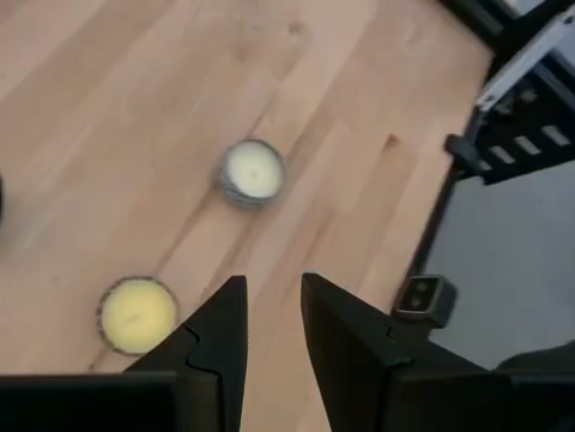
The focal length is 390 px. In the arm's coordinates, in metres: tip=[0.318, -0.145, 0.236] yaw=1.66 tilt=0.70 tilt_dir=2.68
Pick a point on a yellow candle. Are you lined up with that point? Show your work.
Yellow candle: at (138, 315)
Spot straight below the gripper: (140, 303)
Offset right in the picture ≈ -0.001 m
Offset up in the picture ≈ -0.009 m
Picture right, in the arm's axes = (cos(yaw), sin(yaw)) = (cos(1.66), sin(1.66)) = (-0.089, 0.996)
Picture up, in the arm's axes = (-sin(yaw), cos(yaw)) = (-0.996, -0.089)
Move = offset right × picture right + offset up × picture up = -0.001 × (-0.089, 0.996) + (-0.009) × (-0.996, -0.089) = (0.009, 0.000) m
New position = tip + move = (0.318, -0.145) + (0.009, 0.000) = (0.327, -0.145) m
Length of the move = √(0.009² + 0.000²) = 0.009 m
Lined up (within 0.02 m)? 0.009 < 0.02, so yes
